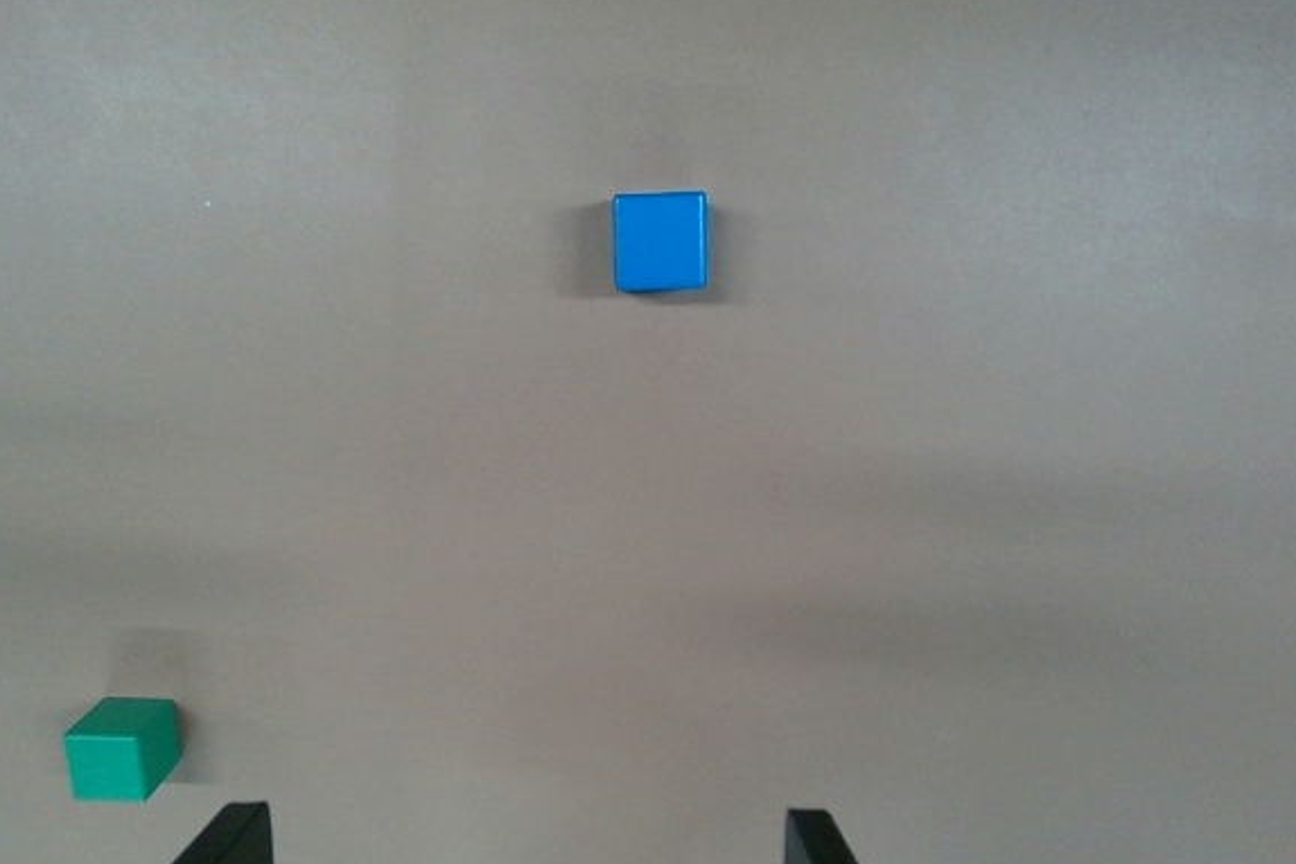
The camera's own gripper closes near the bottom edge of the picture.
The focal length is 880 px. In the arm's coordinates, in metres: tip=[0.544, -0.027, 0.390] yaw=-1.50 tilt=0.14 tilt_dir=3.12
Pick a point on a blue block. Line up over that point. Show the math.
Blue block: pixel (662, 228)
Spot straight below the gripper: (578, 447)
Offset right in the picture ≈ 0.047 m
Offset up in the picture ≈ 0.127 m
Picture right, in the arm's axes = (cos(yaw), sin(yaw)) = (cos(-1.50), sin(-1.50)) = (0.071, -0.997)
Picture up, in the arm's axes = (-sin(yaw), cos(yaw)) = (0.997, 0.071)
Move = offset right * picture right + offset up * picture up = 0.047 * (0.071, -0.997) + 0.127 * (0.997, 0.071) = (0.130, -0.038) m
Goal = tip + move = (0.544, -0.027) + (0.130, -0.038) = (0.674, -0.065) m
Distance to move = sqrt(0.130^2 + (-0.038)^2) = 0.135 m
Lined up before the move (within 0.02 m)? 0.135 >= 0.02, so no
